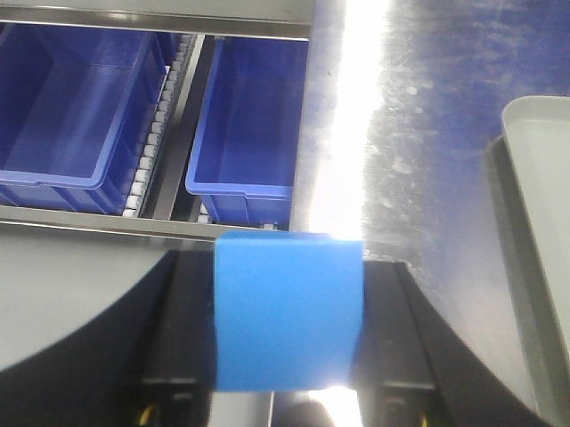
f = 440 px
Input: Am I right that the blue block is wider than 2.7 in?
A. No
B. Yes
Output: A
